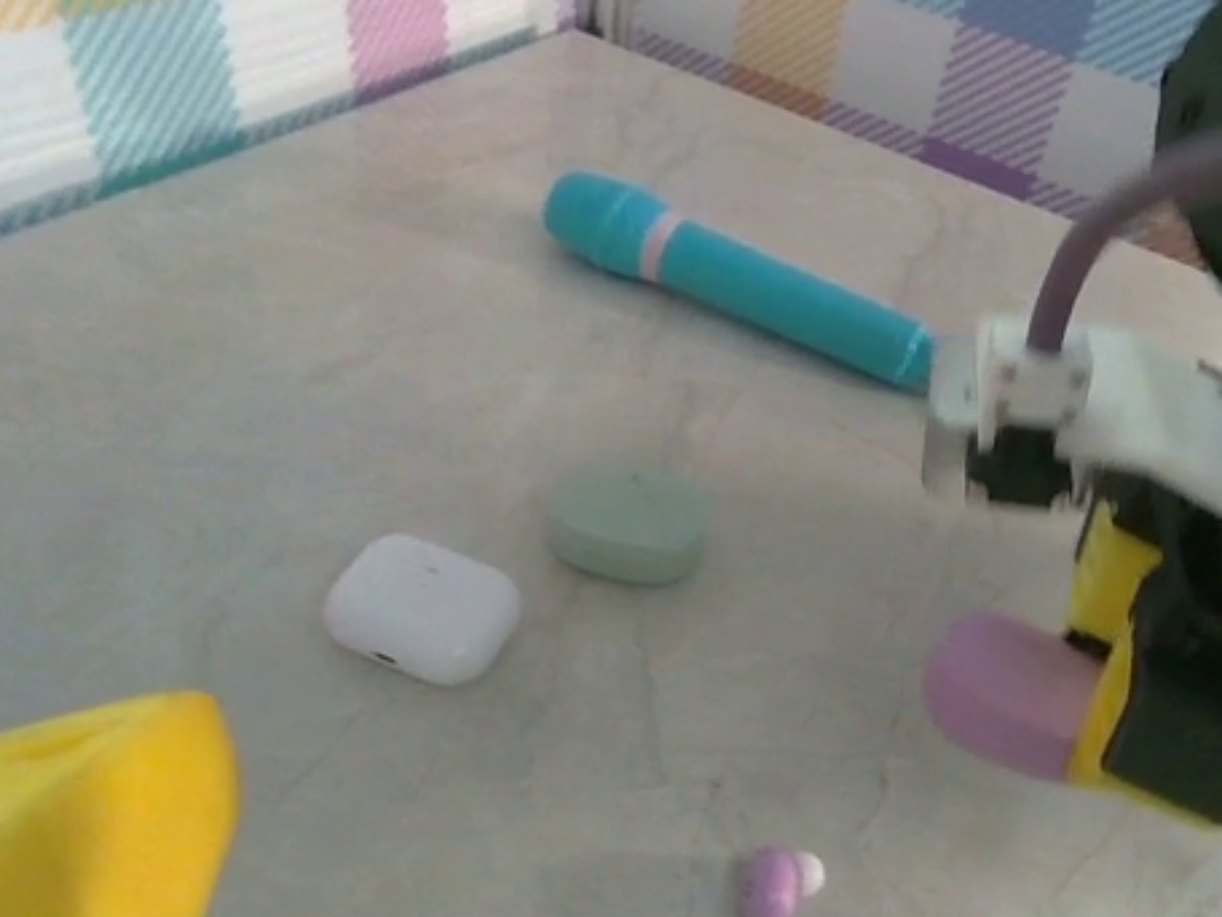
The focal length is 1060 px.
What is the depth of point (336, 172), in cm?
58.9
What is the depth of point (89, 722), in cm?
8.1
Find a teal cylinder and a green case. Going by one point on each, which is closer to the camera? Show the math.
Teal cylinder: pixel (732, 277), depth ≈ 51.5 cm
Green case: pixel (628, 526), depth ≈ 37.8 cm
Depths: 37.8 < 51.5
Answer: green case
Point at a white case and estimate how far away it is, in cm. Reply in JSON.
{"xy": [422, 607], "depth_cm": 34.0}
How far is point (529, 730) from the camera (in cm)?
33.3
